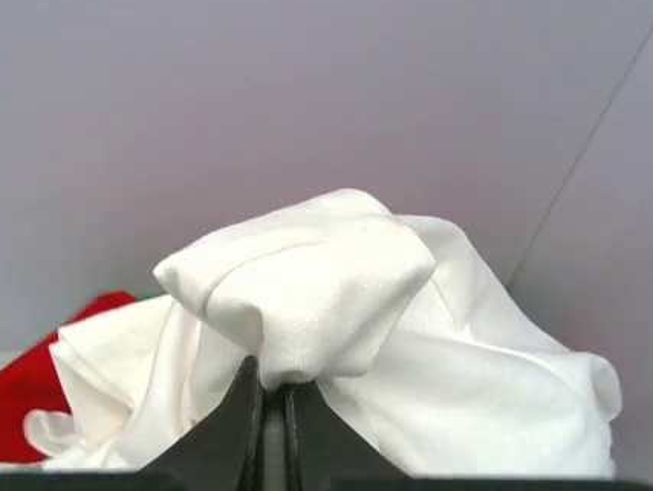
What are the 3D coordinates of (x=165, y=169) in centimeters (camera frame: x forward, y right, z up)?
(42.7, -11.5, 5.4)

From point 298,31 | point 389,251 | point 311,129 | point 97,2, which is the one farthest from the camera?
point 311,129

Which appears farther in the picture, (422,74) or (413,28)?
(422,74)

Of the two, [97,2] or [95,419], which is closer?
[95,419]

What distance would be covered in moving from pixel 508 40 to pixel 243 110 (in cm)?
16.6

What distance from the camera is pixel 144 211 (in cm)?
46.2

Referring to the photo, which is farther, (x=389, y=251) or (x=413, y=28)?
(x=413, y=28)

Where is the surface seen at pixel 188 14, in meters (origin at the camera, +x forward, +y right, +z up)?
(0.336, -0.076, 0.127)

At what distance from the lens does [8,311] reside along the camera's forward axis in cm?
54.3

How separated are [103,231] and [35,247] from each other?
6.0 centimetres

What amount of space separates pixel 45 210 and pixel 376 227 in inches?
14.68

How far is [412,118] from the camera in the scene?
41.7 cm

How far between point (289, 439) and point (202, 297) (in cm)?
5.5

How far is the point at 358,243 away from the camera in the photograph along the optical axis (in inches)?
5.70

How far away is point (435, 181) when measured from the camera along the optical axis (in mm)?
470

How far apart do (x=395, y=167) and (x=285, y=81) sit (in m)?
0.115

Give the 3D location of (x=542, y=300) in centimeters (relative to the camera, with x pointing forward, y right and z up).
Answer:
(54.4, 19.0, -5.0)

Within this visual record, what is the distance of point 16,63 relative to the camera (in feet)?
1.135

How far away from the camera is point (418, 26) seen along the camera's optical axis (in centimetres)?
35.9

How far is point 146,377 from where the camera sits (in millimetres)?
215

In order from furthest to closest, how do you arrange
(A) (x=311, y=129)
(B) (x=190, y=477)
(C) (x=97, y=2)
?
(A) (x=311, y=129) > (C) (x=97, y=2) > (B) (x=190, y=477)

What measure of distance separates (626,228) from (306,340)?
0.360 meters

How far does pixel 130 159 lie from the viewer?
417mm
